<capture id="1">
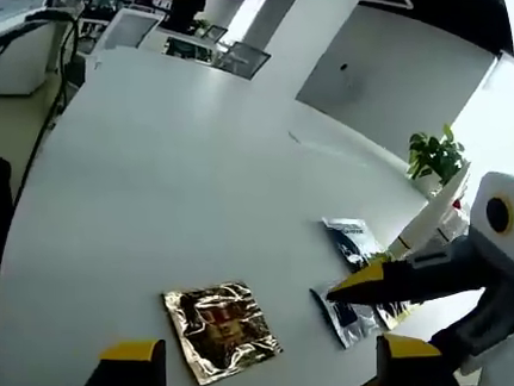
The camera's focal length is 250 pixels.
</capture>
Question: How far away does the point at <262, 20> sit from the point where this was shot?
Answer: 265.3 cm

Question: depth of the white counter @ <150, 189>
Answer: 21.5 cm

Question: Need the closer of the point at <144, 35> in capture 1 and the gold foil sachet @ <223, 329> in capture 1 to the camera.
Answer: the gold foil sachet @ <223, 329> in capture 1

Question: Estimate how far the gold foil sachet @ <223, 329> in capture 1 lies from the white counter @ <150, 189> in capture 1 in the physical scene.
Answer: 13.9 cm

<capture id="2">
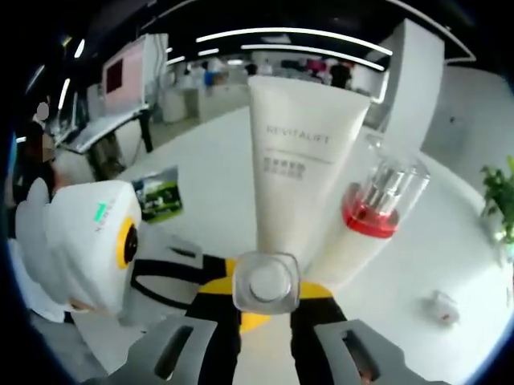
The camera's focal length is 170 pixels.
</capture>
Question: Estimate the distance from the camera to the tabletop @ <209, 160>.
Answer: 36.5 cm

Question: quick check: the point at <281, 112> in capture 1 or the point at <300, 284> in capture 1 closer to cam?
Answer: the point at <300, 284> in capture 1

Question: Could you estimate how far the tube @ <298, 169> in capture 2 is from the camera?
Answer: 8.8 cm

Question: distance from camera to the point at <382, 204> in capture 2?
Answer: 8.0 cm

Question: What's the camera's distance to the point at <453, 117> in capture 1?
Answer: 200.0 cm

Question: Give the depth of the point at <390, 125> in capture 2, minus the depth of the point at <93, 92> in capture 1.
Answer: 153.6 cm

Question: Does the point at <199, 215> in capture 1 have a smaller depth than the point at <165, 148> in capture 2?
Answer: yes

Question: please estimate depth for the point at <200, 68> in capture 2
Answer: 259.7 cm

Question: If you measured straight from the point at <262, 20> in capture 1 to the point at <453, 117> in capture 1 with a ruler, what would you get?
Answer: 249.9 cm

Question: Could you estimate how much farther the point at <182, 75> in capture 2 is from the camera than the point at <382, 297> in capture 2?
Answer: 220.2 cm

